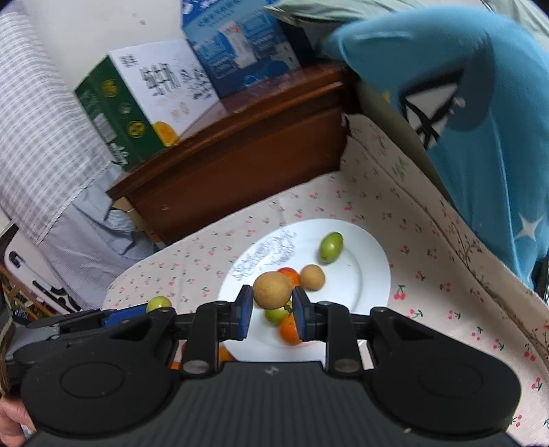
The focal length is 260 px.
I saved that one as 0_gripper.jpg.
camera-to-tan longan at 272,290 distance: 14.1 centimeters
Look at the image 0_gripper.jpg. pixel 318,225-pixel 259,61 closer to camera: pixel 318,225
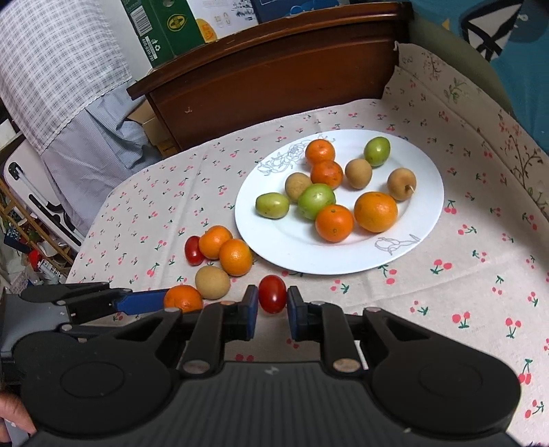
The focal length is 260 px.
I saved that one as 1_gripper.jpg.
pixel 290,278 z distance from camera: 20.0 centimeters
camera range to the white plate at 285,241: 21.6 centimeters
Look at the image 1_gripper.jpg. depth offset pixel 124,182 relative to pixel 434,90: 23.0 centimeters
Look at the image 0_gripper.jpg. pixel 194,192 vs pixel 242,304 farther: pixel 194,192
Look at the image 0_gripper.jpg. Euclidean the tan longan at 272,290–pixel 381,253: 16.5 centimeters
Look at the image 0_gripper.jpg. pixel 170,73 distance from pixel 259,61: 19.9 centimeters
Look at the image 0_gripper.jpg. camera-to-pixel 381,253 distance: 25.6 centimeters
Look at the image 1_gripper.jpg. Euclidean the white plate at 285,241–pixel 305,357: 9.9 centimeters
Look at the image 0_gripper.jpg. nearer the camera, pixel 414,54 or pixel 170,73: pixel 414,54
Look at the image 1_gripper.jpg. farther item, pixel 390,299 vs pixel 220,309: pixel 390,299
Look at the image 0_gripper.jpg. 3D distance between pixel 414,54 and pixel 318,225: 23.9 centimeters
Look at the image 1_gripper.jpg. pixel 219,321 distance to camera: 8.1 centimeters
